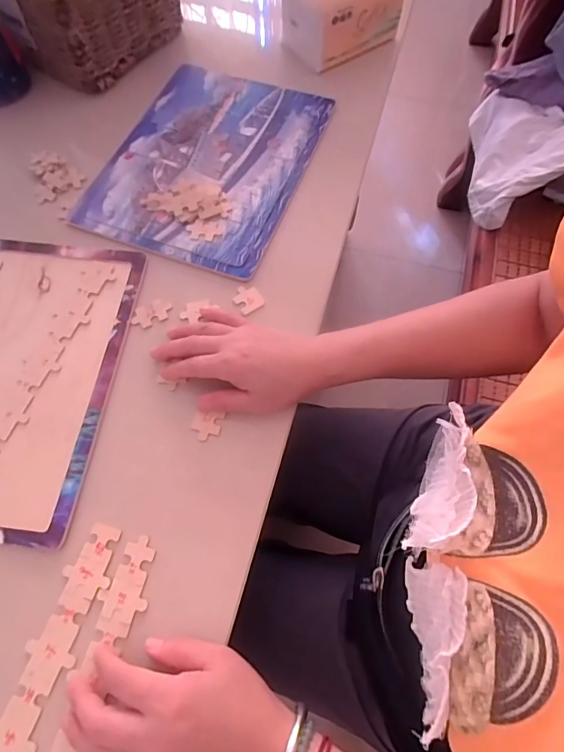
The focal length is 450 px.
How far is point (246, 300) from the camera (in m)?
0.456
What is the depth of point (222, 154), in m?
0.522
